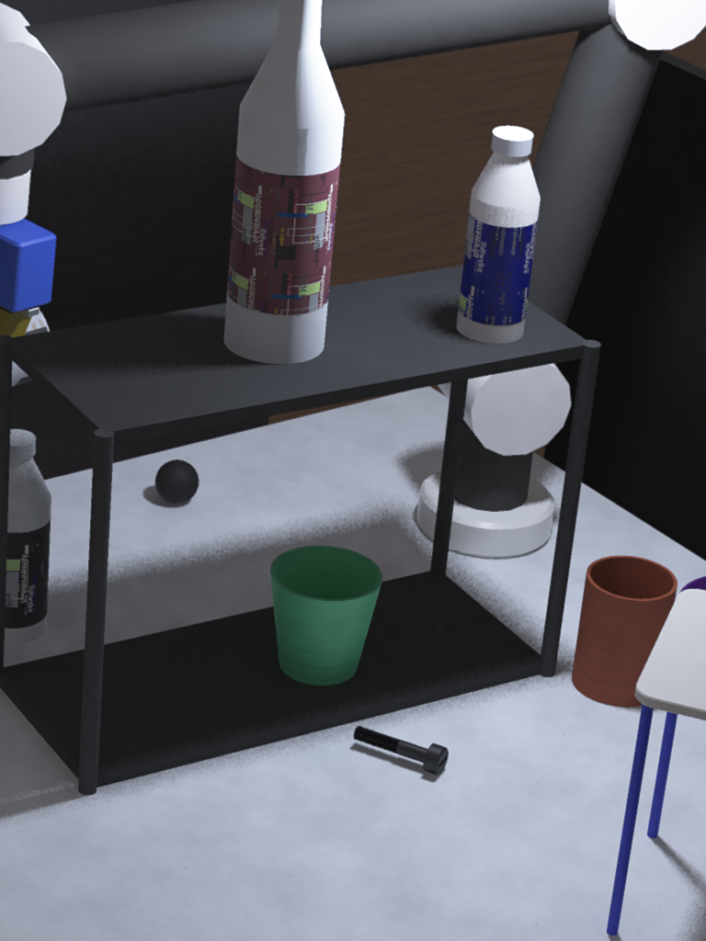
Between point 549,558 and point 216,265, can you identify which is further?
point 216,265

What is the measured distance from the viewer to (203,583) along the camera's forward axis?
2.294 meters

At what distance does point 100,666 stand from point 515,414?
532 mm

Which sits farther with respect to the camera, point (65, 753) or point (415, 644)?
point (415, 644)

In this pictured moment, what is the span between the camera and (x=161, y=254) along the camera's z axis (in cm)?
277.4

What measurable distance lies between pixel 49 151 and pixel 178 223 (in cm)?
19.1

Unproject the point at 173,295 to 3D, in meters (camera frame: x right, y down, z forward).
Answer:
(-0.189, -0.184, 2.807)

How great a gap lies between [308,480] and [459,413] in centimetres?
27.0

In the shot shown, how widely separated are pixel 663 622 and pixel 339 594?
0.863ft

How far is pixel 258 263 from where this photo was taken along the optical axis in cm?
195.9

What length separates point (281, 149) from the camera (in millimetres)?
1915

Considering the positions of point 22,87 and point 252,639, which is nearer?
point 22,87

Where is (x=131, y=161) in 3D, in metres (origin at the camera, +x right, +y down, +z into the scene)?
(-0.224, -0.313, 2.701)

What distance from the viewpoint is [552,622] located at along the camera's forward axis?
2180 mm

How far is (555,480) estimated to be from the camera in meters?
2.526

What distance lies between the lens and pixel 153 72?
6.850 feet

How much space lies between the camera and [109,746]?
2037 mm
